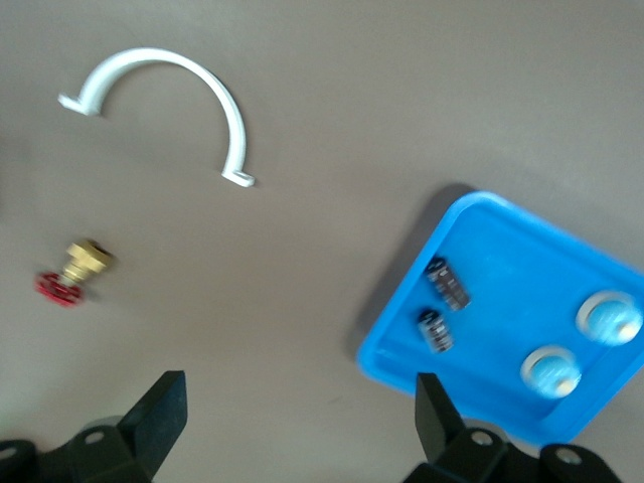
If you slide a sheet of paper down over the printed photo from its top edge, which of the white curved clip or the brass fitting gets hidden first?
the white curved clip
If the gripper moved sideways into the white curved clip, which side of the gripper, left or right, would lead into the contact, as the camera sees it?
left
